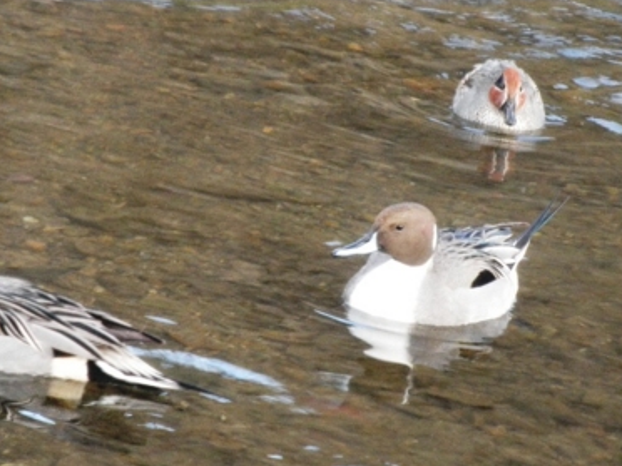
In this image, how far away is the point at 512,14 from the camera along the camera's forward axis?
42.7ft

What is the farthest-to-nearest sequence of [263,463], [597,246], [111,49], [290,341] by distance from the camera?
[111,49] > [597,246] > [290,341] > [263,463]

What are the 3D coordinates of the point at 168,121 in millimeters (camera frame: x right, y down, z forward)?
(-783, -613, 9632)

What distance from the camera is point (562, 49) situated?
490 inches

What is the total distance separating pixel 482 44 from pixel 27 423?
6561 millimetres

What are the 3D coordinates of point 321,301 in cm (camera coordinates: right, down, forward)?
(5, 31, 788)

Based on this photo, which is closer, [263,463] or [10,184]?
[263,463]

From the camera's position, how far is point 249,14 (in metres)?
11.9

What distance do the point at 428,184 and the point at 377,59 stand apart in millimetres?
2077

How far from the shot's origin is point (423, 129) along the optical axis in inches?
415

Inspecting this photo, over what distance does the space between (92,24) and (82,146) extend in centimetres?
237

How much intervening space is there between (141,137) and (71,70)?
1125 mm

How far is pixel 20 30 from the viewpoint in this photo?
1095 centimetres

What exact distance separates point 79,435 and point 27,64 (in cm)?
425

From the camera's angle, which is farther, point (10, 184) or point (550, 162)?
point (550, 162)

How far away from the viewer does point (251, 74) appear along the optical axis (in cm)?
1067

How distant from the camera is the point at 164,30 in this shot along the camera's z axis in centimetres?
1125

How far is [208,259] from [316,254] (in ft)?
1.95

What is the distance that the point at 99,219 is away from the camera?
817cm

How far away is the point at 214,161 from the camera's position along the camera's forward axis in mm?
9136

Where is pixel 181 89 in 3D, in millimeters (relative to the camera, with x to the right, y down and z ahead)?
(-752, -834, 10195)

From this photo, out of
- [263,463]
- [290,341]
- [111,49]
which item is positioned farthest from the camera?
[111,49]

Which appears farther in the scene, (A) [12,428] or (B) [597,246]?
(B) [597,246]
